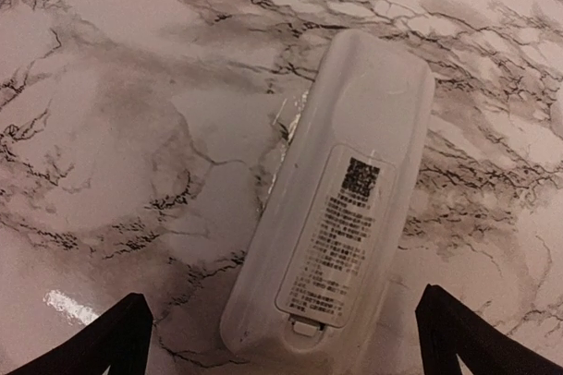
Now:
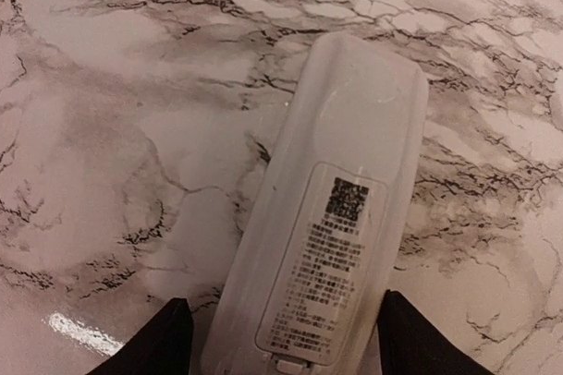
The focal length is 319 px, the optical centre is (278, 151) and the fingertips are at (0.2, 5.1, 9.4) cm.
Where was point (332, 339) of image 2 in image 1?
[344, 303]
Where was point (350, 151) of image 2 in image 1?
[364, 136]
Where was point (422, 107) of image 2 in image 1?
[428, 101]
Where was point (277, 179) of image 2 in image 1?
[299, 157]
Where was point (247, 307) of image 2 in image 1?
[269, 270]
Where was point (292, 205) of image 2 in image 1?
[312, 180]
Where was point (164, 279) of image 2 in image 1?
[186, 243]
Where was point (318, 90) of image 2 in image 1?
[337, 80]
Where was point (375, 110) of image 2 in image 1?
[387, 100]
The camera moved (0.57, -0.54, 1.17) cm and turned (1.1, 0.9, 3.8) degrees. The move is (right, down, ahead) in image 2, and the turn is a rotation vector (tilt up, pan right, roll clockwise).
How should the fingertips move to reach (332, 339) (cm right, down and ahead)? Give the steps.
Match in image 1: (344, 303)
Lens distortion: too large to triangulate
Depth by eye ~ 7.8 cm
Right of the camera ~ 1.5 cm
Down from the camera ~ 5.3 cm
Offset = (right, down, depth) - fingertips = (1.5, 5.3, 7.8) - (0.2, 5.1, 9.4) = (1.3, 0.2, -1.6) cm
If I closed now, would that point be between the fingertips? yes
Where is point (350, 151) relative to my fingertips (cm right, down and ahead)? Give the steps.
Match in image 1: (364, 136)
Lens distortion: too large to triangulate
Depth by eye ~ 9.4 cm
Right of the camera = (x - centre x) * depth / focal length = (350 - 278) * 9.4 / 319 = 2.1 cm
Down from the camera = (y - centre y) * depth / focal length = (151 - 151) * 9.4 / 319 = 0.0 cm
Offset = (right, down, depth) - fingertips = (2.1, 0.0, 9.4) - (0.2, 5.1, 9.4) = (1.9, -5.1, 0.0) cm
If I closed now, would that point be between the fingertips? no
